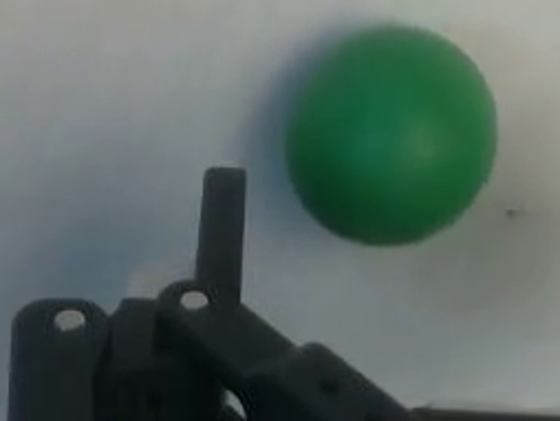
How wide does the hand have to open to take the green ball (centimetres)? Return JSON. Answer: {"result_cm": 4.1}
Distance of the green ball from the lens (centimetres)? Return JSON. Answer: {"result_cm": 25.3}
